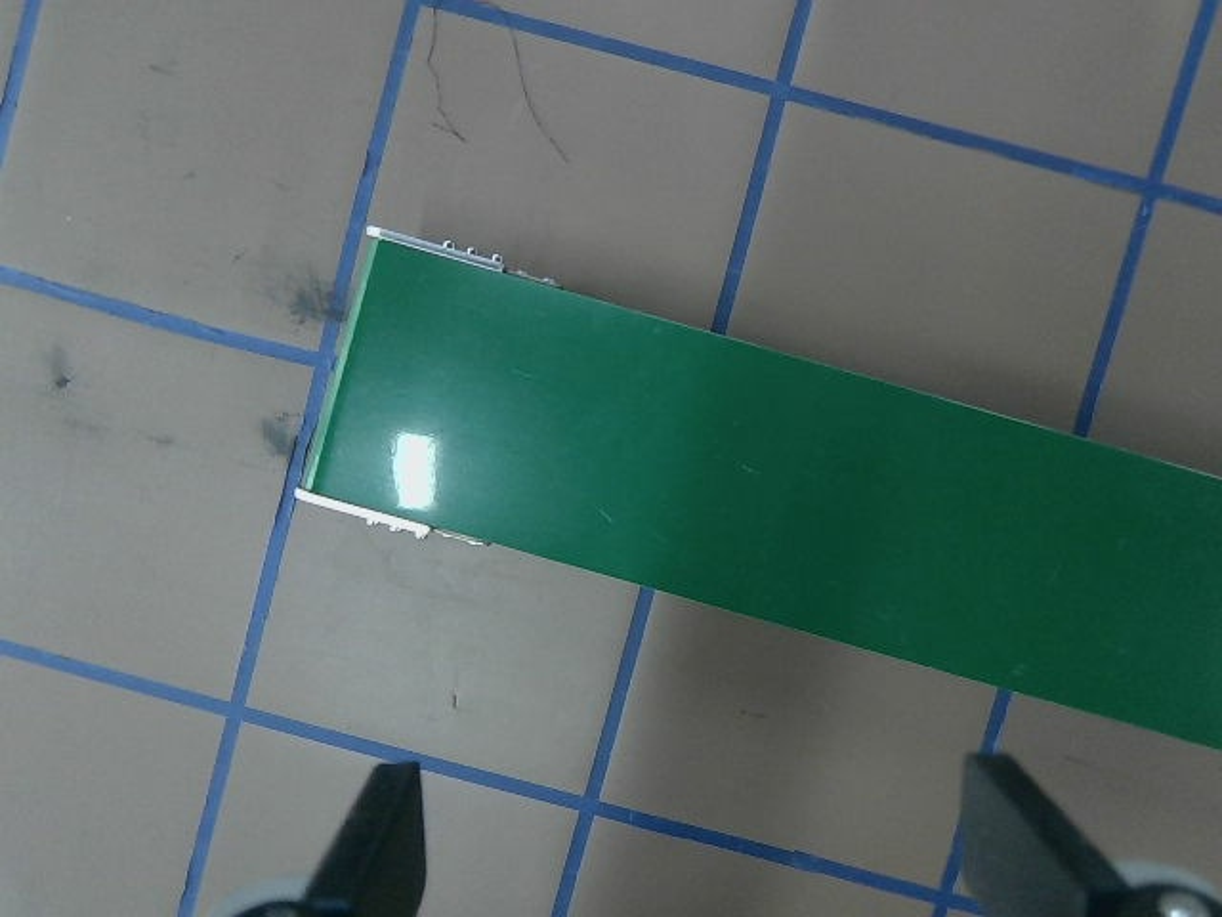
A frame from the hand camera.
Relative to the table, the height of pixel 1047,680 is 7.1 cm.
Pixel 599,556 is 7.0 cm above the table.
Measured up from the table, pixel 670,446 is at 7.2 cm.
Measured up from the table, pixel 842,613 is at 7.2 cm.
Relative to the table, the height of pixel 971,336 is 0.0 cm.
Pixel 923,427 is 7.3 cm above the table.
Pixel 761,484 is 7.2 cm above the table.
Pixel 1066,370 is 0.0 cm above the table.
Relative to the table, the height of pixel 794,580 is 7.2 cm.
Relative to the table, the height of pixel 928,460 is 7.3 cm.
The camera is 57.0 cm above the table.
